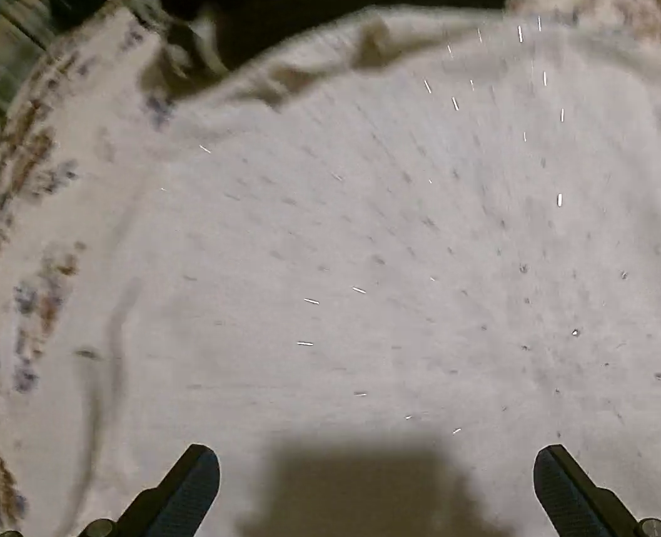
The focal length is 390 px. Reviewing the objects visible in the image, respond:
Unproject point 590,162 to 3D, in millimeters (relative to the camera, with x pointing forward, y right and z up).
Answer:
(222, 180, 85)

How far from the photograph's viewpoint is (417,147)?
0.905ft

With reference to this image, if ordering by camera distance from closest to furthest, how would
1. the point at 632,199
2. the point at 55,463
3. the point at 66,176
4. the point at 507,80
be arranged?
the point at 632,199 < the point at 507,80 < the point at 55,463 < the point at 66,176

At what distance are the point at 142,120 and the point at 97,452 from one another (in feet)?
1.307

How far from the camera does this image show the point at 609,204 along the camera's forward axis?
0.210m

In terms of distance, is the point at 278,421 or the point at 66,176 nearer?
the point at 278,421

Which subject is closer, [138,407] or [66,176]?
[138,407]

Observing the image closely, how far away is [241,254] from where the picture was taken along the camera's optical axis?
300 millimetres

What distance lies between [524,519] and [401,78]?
0.348 m

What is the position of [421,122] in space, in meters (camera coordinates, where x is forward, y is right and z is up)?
(0.284, 0.067, 0.118)

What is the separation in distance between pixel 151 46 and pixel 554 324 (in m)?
0.717

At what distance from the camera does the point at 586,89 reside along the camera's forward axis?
24.4 centimetres

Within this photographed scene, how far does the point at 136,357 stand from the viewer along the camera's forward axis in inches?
12.21

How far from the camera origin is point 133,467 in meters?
0.283

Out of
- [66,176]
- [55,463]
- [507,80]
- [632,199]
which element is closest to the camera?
[632,199]

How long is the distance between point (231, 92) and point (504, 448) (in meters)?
0.400

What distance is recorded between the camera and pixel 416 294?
9.45 inches

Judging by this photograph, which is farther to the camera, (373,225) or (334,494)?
(373,225)

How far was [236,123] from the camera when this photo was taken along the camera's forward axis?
1.171 feet

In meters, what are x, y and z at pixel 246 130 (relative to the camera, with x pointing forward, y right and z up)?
(0.348, -0.081, 0.133)

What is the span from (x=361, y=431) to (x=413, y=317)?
0.080 metres

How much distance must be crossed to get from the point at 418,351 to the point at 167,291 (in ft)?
0.722

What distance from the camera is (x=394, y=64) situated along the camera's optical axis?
31.2 centimetres
